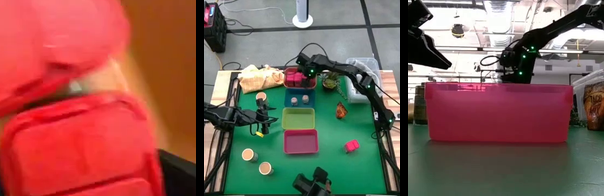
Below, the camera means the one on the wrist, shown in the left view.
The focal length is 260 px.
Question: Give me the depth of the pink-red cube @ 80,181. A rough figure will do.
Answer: 3 inches

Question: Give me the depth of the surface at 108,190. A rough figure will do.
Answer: 3 inches

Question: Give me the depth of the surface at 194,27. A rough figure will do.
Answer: 4 inches

